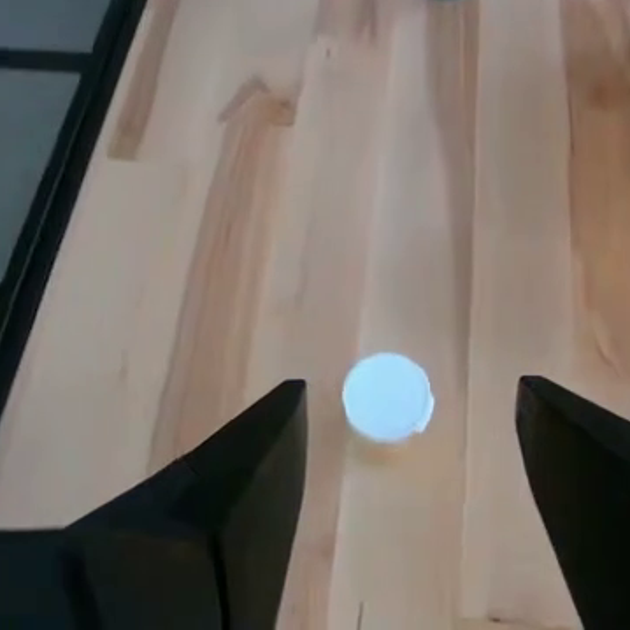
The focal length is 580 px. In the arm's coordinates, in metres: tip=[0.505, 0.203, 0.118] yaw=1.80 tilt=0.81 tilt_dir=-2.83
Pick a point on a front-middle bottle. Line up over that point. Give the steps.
Front-middle bottle: pixel (386, 397)
Going straight down, the gripper lands at: (424, 494)
Offset right in the picture ≈ -0.010 m
Offset up in the picture ≈ 0.019 m
Picture right, in the arm's axes = (cos(yaw), sin(yaw)) = (cos(1.80), sin(1.80)) = (-0.227, 0.974)
Picture up, in the arm's axes = (-sin(yaw), cos(yaw)) = (-0.974, -0.227)
Move = offset right × picture right + offset up × picture up = -0.010 × (-0.227, 0.974) + 0.019 × (-0.974, -0.227) = (-0.016, -0.014) m
Goal = tip + move = (0.505, 0.203) + (-0.016, -0.014) = (0.489, 0.189) m
Length of the move = √((-0.016)² + (-0.014)²) = 0.021 m
Lined up to begin with (within 0.02 m)? 0.021 ≥ 0.02, so no
